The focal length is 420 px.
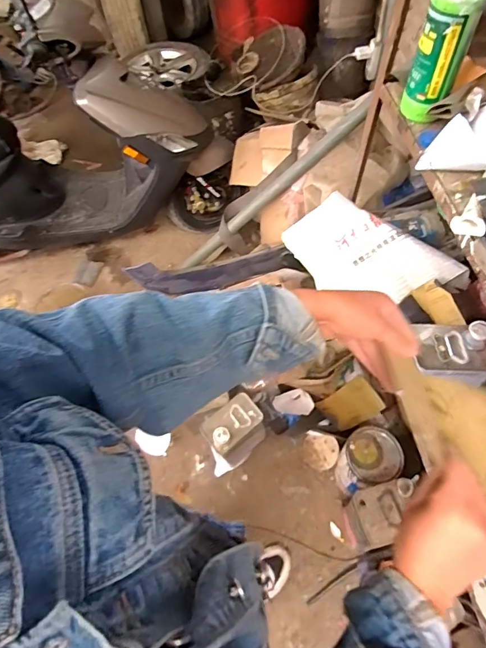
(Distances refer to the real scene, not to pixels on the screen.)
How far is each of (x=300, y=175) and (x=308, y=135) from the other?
0.13m

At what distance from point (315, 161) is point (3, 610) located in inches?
54.52

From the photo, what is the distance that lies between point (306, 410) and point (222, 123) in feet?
4.77

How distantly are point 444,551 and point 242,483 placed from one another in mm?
1105

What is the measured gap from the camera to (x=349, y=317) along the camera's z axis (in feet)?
1.43

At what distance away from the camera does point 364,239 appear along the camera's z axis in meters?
1.07

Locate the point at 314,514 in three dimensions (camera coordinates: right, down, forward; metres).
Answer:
(0.221, 0.570, 1.378)

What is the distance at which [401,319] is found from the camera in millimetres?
473

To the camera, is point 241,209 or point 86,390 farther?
point 241,209

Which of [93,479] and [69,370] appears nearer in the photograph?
[93,479]

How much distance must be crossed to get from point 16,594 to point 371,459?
47.94 inches

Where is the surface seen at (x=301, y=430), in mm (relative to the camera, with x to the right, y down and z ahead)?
(194, 335, 1436)

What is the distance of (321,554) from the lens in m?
1.33

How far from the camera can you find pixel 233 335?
1.365 feet

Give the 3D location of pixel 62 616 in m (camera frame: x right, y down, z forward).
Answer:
(-0.073, 0.116, 0.187)

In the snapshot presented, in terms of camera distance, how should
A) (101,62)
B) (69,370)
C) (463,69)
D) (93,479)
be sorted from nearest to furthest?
(93,479)
(69,370)
(463,69)
(101,62)

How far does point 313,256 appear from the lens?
1107 millimetres

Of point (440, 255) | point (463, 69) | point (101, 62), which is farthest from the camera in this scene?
point (101, 62)

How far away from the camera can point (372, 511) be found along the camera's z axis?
1.11 m

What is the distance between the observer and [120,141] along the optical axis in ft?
4.48

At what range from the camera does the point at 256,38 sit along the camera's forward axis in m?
1.92

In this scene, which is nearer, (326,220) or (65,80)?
(326,220)

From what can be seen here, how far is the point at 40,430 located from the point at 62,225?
5.183 feet
